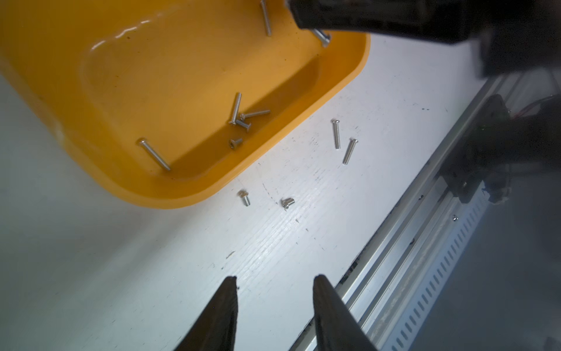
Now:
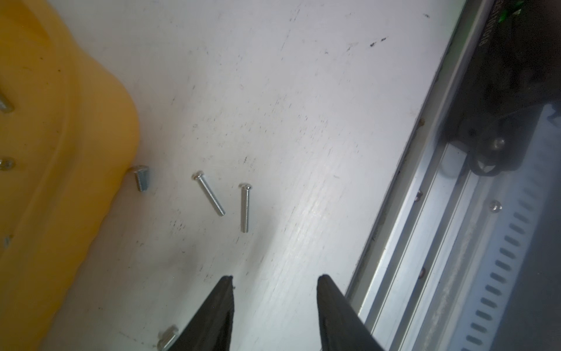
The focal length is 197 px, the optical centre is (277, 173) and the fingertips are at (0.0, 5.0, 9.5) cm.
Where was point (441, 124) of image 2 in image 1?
[439, 166]
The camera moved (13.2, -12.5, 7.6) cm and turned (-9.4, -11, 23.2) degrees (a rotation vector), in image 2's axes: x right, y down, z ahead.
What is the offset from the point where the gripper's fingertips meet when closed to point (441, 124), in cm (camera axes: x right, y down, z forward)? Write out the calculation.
Same point in image 1: (439, 166)
Lens distortion: small
Without the rotation = (439, 166) rotated by (9.4, 11, -23.2) degrees = (497, 39)
Shift in y = 39 - 124 = -85 px
Pixels from centre = 39 - 173 = -134 px
Depth = (focal length * move down - pixels from centre * move ahead) / shift = (197 * (-12.5) - (-134) * 7.6) / (-85) = (-2462.5 - (-1018.4)) / (-85) = -1444.1 / (-85) = 17.0 cm
Right of the camera ~ 14.2 cm
Down from the camera ~ -3.9 cm
From the fingertips = (right, down, depth) - fingertips = (14.2, -3.9, 17.0) - (0.0, 5.0, 9.5) = (14.2, -8.9, 7.5) cm
Is that point where the fingertips would close? no
